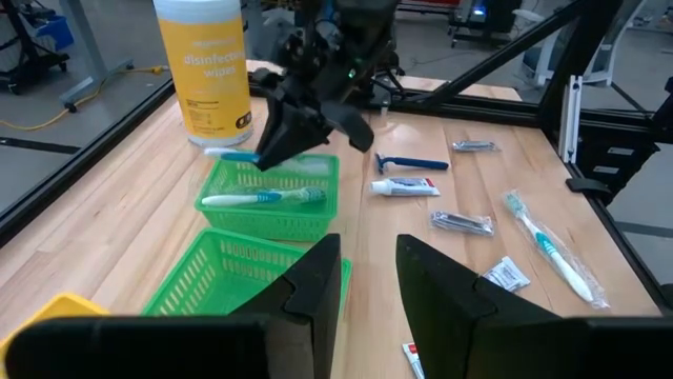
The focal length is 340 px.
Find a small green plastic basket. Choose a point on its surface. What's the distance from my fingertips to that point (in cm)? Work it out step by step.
Where the fingertips would meet: pixel (370, 252), depth: about 11.0 cm
Small green plastic basket: pixel (286, 221), depth: about 37.8 cm
Forward = object depth - fingertip depth = 37.8 - 11.0 = 26.8 cm
Right of the fingertips: about -6.9 cm
Down from the fingertips: about 1.3 cm
Straight-line distance = sqrt(forward^2 + right^2 + down^2) = sqrt(26.8^2 + (-6.9)^2 + 1.3^2) = 27.7 cm
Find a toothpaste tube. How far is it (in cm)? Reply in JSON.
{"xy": [393, 185], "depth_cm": 46.6}
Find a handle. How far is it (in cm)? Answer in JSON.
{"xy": [435, 164], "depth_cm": 52.3}
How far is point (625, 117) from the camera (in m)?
0.665
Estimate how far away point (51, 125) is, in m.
2.030
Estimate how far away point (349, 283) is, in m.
0.366
